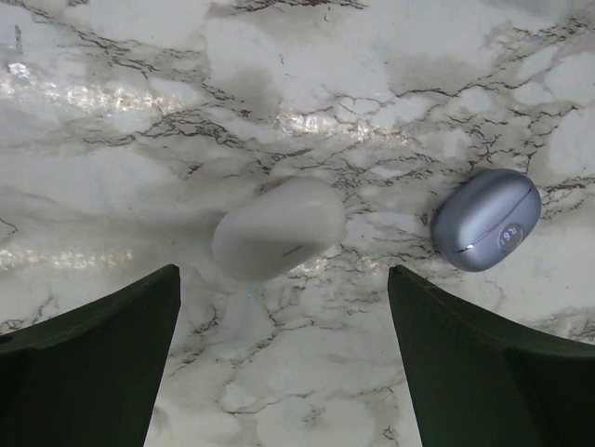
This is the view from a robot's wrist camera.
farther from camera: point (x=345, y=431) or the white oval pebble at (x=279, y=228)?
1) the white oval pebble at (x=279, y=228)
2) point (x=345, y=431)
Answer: 2
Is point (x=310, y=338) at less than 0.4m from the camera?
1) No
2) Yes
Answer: 2
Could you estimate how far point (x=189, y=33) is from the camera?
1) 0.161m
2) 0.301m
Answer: 1
